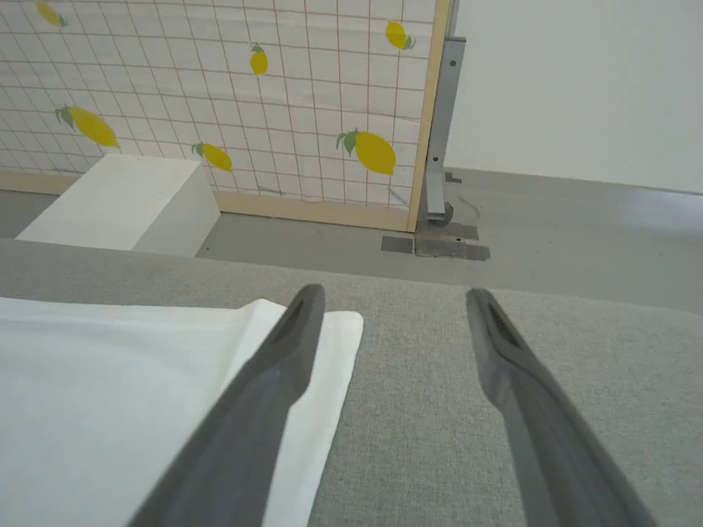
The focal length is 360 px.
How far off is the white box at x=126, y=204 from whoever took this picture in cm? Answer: 70.4 cm
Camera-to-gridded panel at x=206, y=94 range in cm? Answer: 68.6 cm
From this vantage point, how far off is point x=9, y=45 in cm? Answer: 67.1 cm
